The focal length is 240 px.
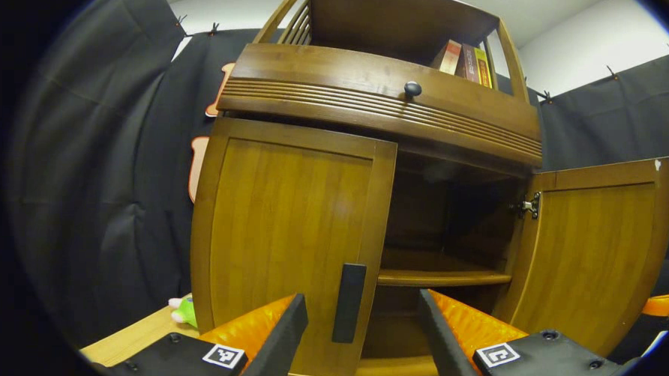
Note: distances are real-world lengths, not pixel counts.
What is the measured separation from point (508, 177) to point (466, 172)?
81 mm

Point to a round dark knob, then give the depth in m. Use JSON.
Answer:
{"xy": [412, 89], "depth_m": 0.301}

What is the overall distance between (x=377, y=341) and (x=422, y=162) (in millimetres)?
530

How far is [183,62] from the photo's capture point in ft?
2.77

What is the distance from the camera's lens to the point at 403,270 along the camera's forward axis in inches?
14.65

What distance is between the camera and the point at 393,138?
324mm

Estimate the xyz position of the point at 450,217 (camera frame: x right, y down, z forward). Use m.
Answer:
(0.329, 0.098, 0.624)

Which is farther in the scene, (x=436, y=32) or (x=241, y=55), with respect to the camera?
(x=436, y=32)

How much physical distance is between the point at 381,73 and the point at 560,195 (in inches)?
13.81

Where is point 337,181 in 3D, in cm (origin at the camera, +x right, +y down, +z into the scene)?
(0.4, -1.0, 32.1)

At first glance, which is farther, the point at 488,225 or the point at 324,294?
the point at 488,225

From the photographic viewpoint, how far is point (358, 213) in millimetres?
321

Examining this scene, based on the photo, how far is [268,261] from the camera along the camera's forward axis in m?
0.31

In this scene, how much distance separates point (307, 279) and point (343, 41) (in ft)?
2.93

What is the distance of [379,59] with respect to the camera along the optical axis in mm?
330

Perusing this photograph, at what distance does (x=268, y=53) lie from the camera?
329 mm

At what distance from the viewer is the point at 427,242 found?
63.7 centimetres

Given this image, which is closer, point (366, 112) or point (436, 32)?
point (366, 112)
